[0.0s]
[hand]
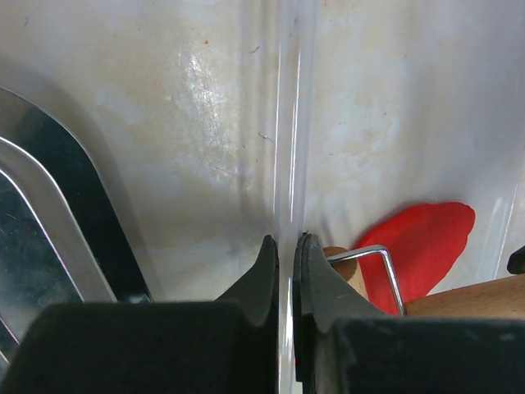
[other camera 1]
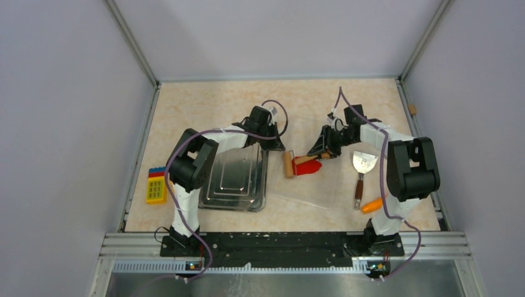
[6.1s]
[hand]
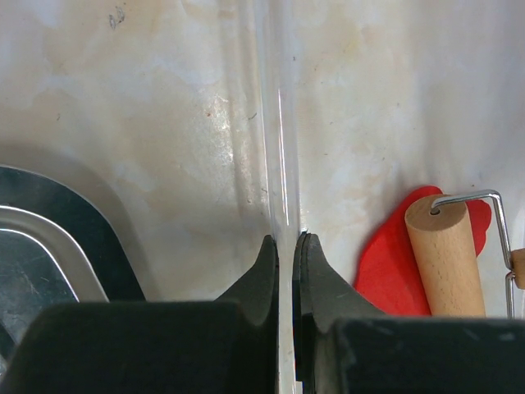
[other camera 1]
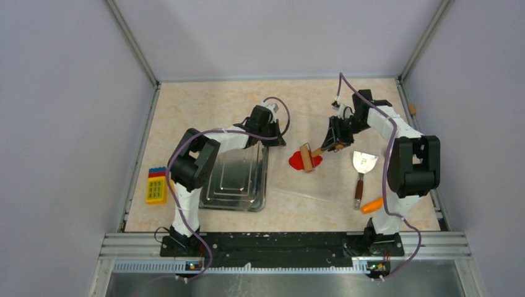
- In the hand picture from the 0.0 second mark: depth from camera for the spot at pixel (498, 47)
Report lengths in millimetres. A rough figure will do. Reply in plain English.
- 201 mm or so.
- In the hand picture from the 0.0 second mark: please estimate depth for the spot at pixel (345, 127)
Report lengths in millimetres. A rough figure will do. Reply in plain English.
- 160 mm from the camera.
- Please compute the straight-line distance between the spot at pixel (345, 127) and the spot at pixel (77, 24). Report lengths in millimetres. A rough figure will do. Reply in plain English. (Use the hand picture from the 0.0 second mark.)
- Just about 108 mm.
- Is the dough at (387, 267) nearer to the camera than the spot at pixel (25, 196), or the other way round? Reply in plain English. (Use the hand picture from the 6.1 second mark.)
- That's the spot at pixel (25, 196).
